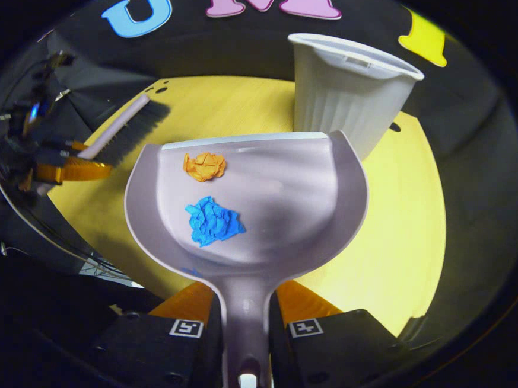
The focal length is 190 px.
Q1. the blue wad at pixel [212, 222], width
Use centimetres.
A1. Approximately 4.1 centimetres.

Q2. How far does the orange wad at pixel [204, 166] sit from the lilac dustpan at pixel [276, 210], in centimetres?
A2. Approximately 8.0 centimetres.

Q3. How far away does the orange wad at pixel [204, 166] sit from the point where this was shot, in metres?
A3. Approximately 0.173 metres.

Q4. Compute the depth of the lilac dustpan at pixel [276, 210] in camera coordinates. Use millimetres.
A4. Approximately 158 millimetres.

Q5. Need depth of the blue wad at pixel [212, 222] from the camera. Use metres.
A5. Approximately 0.156 metres.

